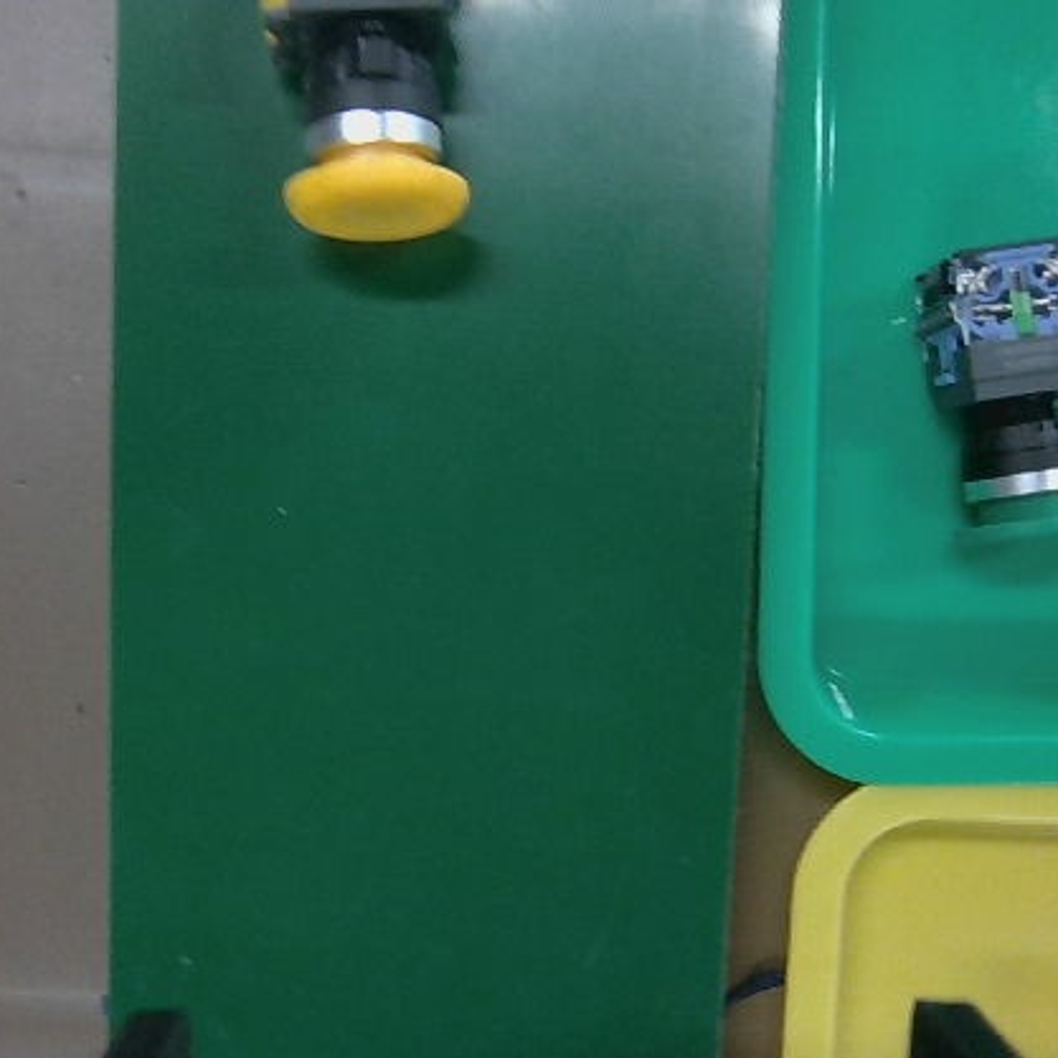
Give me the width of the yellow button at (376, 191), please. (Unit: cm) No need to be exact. 2 cm
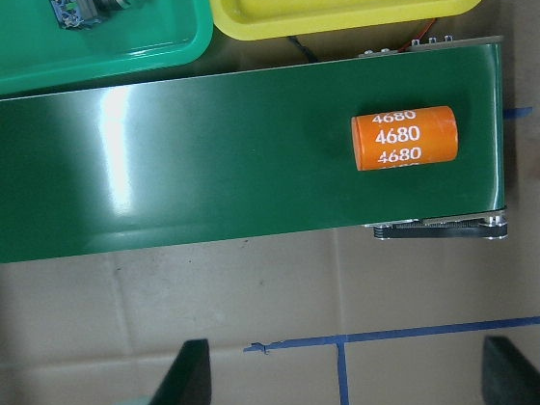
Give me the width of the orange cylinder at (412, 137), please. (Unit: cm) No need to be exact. 5 cm
